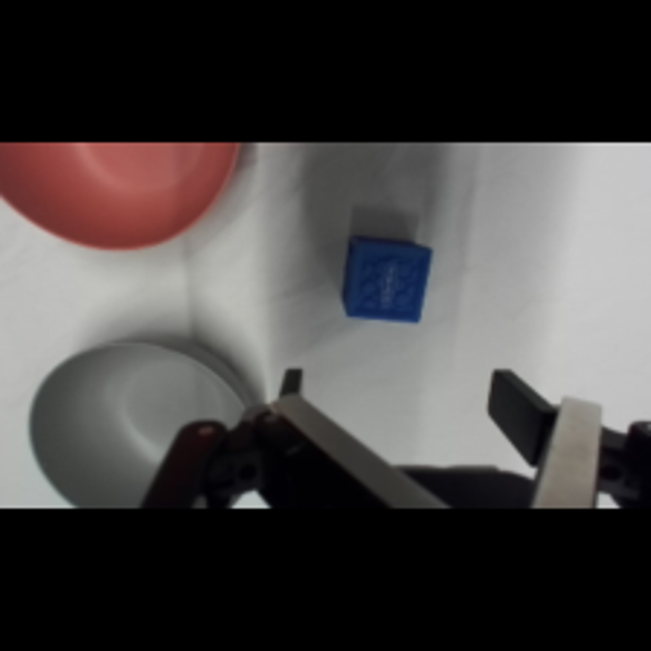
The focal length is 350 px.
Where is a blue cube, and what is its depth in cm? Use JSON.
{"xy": [387, 277], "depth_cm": 25.0}
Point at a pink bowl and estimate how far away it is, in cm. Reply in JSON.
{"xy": [117, 190], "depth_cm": 26.9}
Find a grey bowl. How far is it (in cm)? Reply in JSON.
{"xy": [123, 437], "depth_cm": 32.3}
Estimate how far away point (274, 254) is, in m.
0.29
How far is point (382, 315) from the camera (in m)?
0.26
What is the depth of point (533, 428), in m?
0.12
